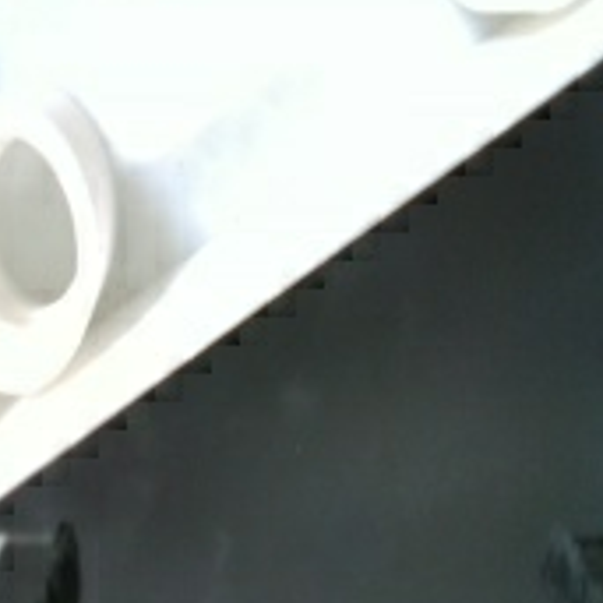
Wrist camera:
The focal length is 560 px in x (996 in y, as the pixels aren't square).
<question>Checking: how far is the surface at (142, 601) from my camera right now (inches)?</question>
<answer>about 6.0 inches</answer>
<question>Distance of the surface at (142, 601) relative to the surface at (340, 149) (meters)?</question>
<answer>about 0.087 meters</answer>
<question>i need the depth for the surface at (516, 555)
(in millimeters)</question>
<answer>about 170 millimeters</answer>
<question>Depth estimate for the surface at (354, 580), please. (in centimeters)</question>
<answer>about 16.2 centimeters</answer>
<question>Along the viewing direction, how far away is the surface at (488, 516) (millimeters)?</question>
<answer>about 166 millimeters</answer>
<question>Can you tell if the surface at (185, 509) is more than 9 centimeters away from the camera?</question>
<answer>yes</answer>
